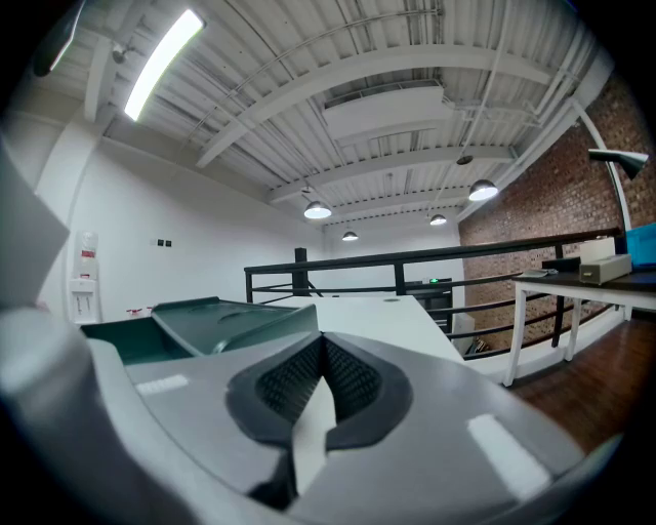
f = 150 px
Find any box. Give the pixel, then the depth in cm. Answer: 206,321, 21 centimeters
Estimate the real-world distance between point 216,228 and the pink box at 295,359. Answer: I don't see a pink box.
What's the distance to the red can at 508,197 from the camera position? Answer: There isn't a red can in this view.
